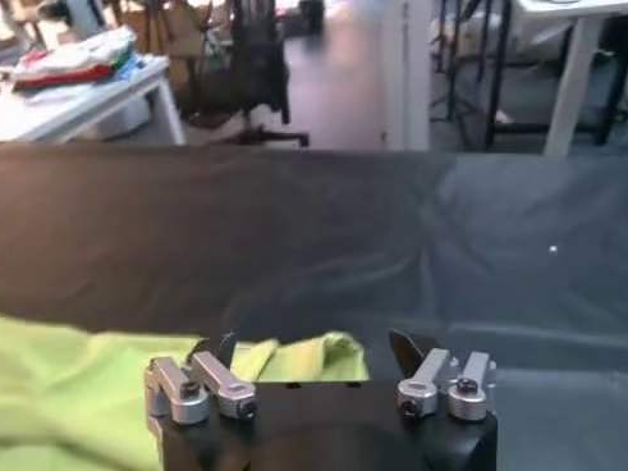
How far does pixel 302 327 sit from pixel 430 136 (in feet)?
6.921

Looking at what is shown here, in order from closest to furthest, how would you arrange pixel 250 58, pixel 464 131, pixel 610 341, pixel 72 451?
pixel 72 451
pixel 610 341
pixel 250 58
pixel 464 131

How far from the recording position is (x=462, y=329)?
1.066 ft

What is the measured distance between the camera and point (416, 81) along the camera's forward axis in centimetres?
110.1

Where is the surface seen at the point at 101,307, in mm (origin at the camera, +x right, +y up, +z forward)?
(-200, -68, 385)

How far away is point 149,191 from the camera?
55.4 cm

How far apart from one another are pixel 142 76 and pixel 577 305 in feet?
3.739

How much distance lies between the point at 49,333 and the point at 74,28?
9.184 ft

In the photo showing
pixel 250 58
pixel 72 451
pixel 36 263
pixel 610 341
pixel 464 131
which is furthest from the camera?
pixel 464 131

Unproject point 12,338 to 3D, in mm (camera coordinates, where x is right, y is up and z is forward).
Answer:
(-254, -87, 338)

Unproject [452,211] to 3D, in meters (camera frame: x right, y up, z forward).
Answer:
(0.143, 0.024, 0.445)

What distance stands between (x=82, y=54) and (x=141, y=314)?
0.957m

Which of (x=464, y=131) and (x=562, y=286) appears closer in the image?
(x=562, y=286)

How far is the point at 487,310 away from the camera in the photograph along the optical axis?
13.24 inches

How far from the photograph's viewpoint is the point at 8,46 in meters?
2.772

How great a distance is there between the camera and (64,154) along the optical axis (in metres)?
0.690

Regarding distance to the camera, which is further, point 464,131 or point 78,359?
point 464,131

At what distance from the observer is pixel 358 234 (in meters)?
0.430

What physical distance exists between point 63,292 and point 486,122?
7.654ft

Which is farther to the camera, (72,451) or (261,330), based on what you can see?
(261,330)

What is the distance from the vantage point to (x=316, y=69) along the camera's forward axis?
3582mm

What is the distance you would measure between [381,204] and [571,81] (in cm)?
106.7

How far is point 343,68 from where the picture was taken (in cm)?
353.3
